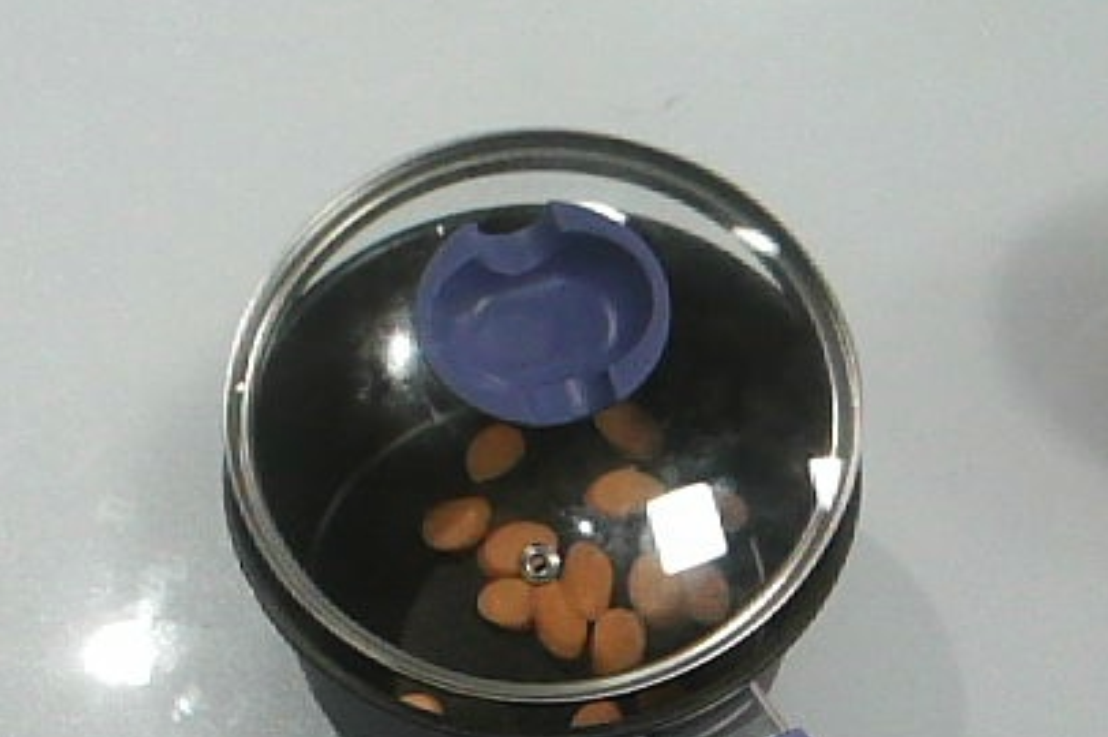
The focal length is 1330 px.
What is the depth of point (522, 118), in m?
0.541
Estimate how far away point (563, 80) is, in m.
0.550
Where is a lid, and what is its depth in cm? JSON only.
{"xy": [547, 380], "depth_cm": 31.3}
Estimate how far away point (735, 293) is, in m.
0.379
